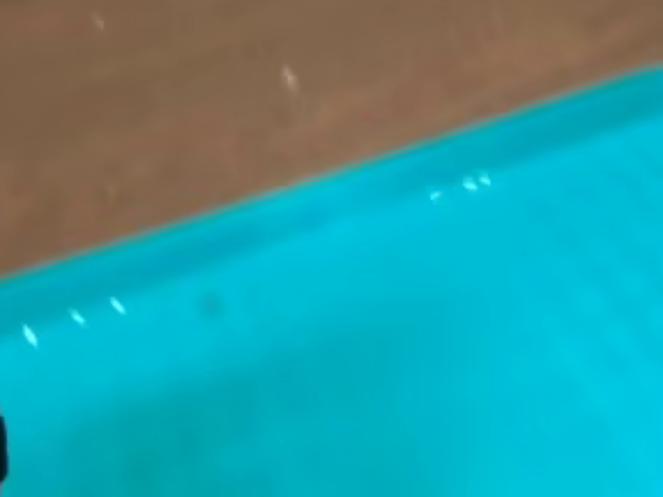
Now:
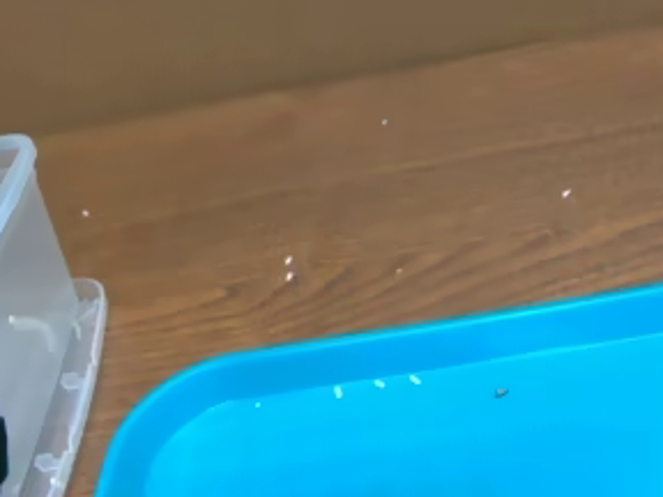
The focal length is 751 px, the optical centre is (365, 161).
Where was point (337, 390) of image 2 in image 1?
[32, 332]
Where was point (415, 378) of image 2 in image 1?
[120, 303]
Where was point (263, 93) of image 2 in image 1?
out of view
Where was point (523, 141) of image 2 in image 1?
[248, 27]
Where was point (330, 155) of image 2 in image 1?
[35, 66]
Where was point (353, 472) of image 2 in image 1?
[46, 422]
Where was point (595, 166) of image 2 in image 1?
[321, 46]
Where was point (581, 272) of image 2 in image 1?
[303, 159]
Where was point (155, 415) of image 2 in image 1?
out of view
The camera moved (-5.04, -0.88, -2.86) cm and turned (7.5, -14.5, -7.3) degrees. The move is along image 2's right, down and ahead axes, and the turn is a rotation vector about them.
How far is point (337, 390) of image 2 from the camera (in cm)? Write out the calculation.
Match in image 1: (32, 332)
Lens distortion: small
Without the rotation = (32, 332) rotated by (-7.5, 14.5, 7.3) degrees = (209, 391)
Shift in x = 209 - 337 = -128 px
Pixels from centre = 209 - 365 = -156 px
Depth = (focal length · move right - pixels from centre · move ahead) / shift = (751 · (-5.04) - (-156) · (-2.86)) / (-128) = (-3785.04 - 446.16) / (-128) = -4231.2 / (-128) = 33.1 cm
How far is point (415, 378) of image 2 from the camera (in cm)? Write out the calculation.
Match in image 1: (120, 303)
Lens distortion: small
Without the rotation = (120, 303) rotated by (-7.5, 14.5, 7.3) degrees = (292, 378)
Shift in x = 292 - 415 = -123 px
Pixels from centre = 292 - 365 = -73 px
Depth = (focal length · move right - pixels from centre · move ahead) / shift = (751 · (-5.04) - (-73) · (-2.86)) / (-123) = (-3785.04 - 208.78) / (-123) = -3993.82 / (-123) = 32.5 cm
